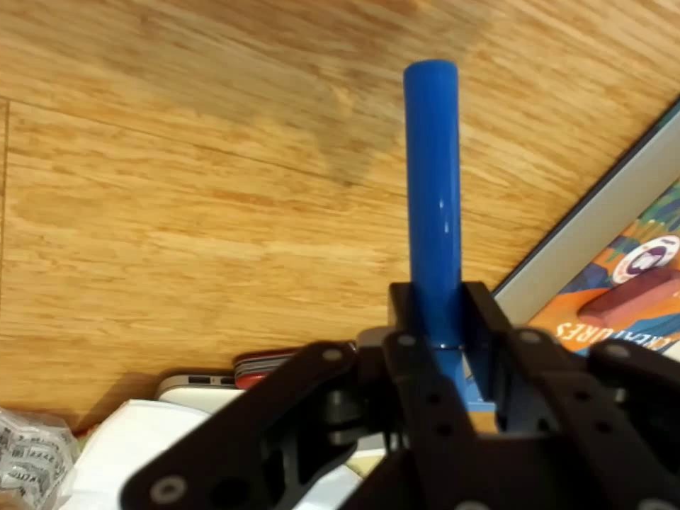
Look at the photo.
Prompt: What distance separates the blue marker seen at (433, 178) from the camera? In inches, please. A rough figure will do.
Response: About 6 inches

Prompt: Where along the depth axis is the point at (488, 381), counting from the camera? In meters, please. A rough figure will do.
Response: About 0.14 meters

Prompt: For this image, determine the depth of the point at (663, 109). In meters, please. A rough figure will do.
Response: About 0.25 meters

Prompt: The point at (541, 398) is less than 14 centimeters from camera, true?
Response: Yes

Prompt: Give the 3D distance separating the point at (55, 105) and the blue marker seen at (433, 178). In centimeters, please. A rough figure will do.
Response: About 13 centimeters

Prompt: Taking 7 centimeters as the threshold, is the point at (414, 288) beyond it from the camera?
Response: Yes

